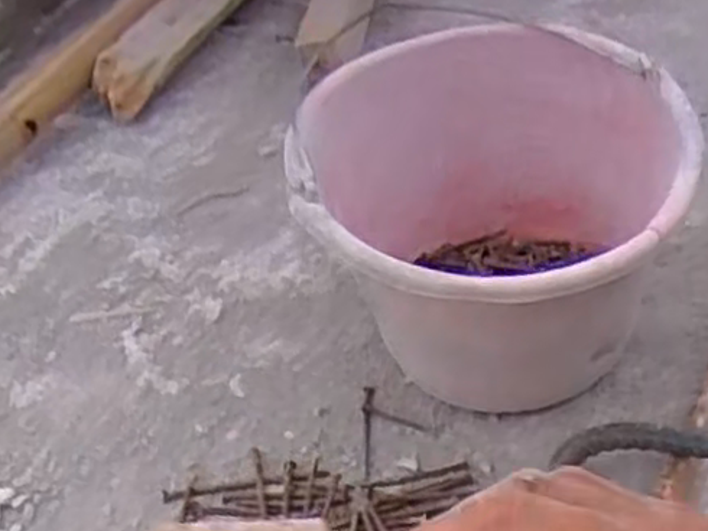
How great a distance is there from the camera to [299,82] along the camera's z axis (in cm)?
91.3

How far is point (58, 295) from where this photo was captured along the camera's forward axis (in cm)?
79.5

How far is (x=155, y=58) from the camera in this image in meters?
0.98

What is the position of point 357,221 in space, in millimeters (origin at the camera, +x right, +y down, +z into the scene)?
(4, -30, 705)

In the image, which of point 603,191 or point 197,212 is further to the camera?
point 197,212

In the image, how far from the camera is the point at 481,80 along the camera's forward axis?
0.66 m

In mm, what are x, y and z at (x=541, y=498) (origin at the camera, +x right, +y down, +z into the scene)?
(50, 63, 263)

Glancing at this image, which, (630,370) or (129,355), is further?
(129,355)

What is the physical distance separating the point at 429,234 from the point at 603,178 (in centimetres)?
13.3

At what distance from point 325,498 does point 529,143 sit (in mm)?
271

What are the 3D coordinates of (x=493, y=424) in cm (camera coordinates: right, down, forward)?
(8.7, 10.0, 61.6)

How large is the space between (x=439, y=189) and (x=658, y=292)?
0.550 feet

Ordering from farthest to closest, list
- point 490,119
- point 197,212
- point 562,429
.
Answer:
point 197,212 > point 490,119 > point 562,429

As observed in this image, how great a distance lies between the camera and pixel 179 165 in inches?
34.93

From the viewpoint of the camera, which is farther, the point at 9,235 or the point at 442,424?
the point at 9,235

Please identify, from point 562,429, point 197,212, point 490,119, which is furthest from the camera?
point 197,212

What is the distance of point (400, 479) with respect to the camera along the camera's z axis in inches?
23.69

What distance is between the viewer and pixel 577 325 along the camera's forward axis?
0.53 meters

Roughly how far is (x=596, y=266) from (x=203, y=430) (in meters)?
0.31

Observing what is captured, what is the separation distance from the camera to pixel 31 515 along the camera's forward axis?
647 mm

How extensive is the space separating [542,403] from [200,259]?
12.32 inches

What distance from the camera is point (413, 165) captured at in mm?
694

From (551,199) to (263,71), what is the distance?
0.39 meters
